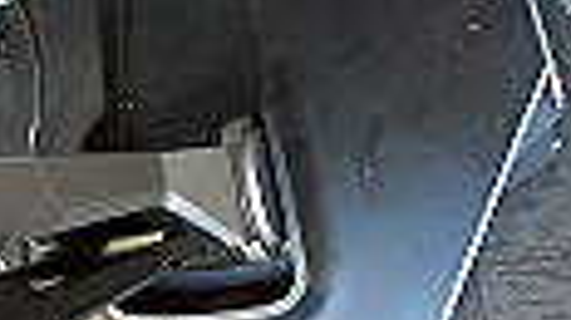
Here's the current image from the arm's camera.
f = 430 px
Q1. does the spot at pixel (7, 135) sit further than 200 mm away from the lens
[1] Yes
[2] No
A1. 1

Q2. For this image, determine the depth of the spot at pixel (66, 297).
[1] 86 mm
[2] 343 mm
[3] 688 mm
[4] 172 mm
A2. 4

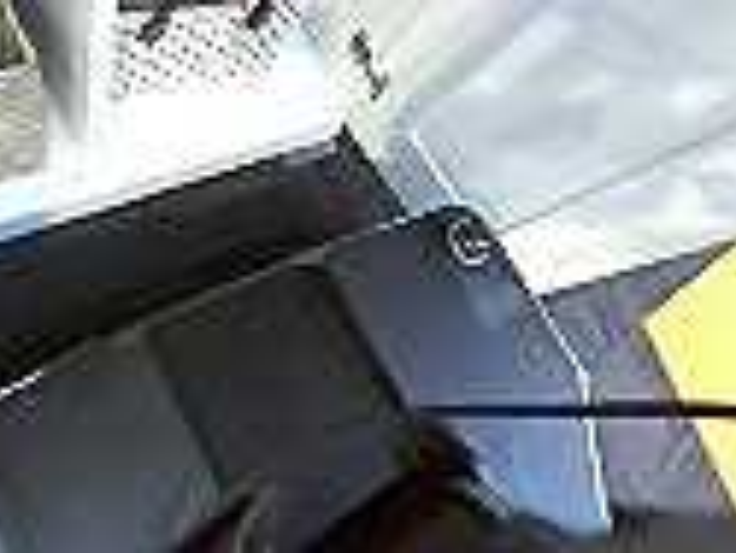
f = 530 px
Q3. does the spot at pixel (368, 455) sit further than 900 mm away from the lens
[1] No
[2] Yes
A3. 1

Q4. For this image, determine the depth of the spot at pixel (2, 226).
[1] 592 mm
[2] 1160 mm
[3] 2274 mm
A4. 1

